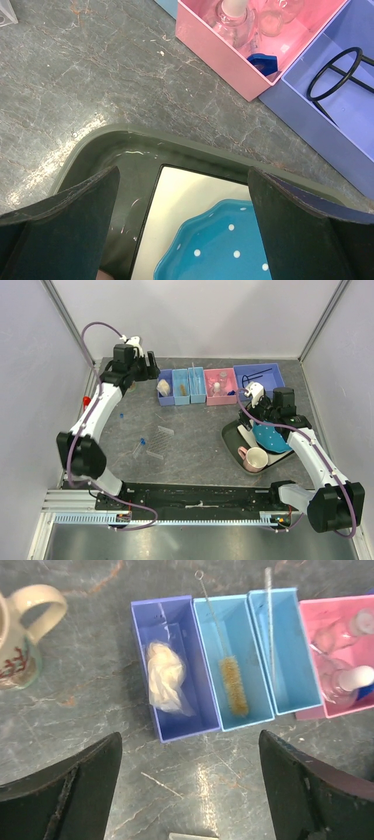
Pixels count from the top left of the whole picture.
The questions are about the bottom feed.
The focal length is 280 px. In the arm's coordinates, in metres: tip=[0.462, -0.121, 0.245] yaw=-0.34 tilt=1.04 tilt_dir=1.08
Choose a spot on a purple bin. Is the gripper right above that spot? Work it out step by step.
Purple bin: at (150, 613)
Going straight down, the gripper lands at: (150, 742)
Error right in the image ≈ -0.007 m
Error up in the image ≈ 0.163 m
Image right, in the arm's axes = (cos(yaw), sin(yaw)) = (cos(-0.34), sin(-0.34)) = (0.943, -0.333)
Image up, in the arm's axes = (-sin(yaw), cos(yaw)) = (0.333, 0.943)
Move = error right · image right + error up · image up = -0.007 · (0.943, -0.333) + 0.163 · (0.333, 0.943) = (0.048, 0.156) m
Goal = tip + move = (0.462, -0.121) + (0.048, 0.156) = (0.510, 0.035) m
Distance to move = √(0.048² + 0.156²) = 0.163 m
Lined up (within 0.02 m)? 0.163 ≥ 0.02, so no
